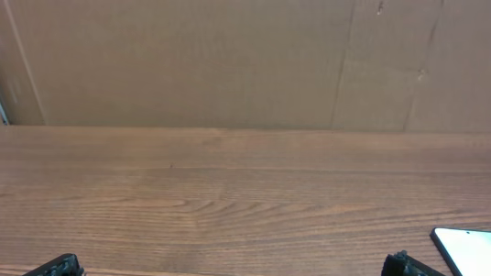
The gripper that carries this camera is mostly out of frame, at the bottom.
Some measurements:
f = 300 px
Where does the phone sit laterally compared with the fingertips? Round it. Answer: 26 centimeters right.
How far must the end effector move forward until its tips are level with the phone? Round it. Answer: Around 17 centimeters.
